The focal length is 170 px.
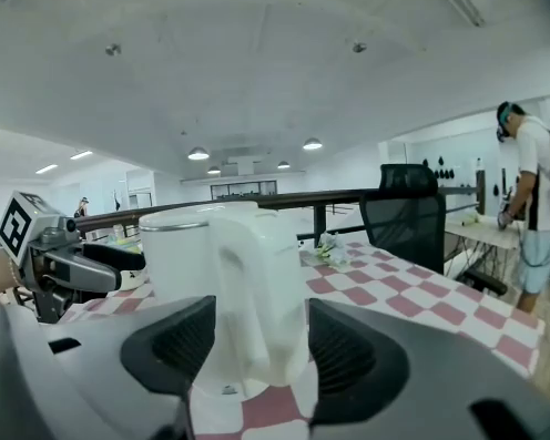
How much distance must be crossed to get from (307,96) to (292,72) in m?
0.973

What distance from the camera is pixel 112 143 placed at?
2.154 m

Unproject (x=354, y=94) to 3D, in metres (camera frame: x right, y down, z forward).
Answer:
(2.056, -3.123, 3.480)

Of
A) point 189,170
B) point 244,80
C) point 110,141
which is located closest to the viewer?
point 110,141

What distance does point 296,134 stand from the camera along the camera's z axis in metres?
5.724

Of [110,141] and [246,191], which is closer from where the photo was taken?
[110,141]

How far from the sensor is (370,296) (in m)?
0.376

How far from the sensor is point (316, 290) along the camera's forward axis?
0.432 m

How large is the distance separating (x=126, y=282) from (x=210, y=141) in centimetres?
584.0

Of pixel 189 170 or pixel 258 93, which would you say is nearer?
pixel 258 93

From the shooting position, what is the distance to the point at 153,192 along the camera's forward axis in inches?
175.12

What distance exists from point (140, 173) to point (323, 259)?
613.1 cm

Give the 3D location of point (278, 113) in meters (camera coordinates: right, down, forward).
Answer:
(0.157, -2.998, 4.272)

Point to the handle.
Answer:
(258, 292)

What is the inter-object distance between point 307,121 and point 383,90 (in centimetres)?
249.5

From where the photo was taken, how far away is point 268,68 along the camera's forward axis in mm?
2568

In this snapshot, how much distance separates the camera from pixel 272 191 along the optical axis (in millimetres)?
7736

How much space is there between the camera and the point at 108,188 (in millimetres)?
3904
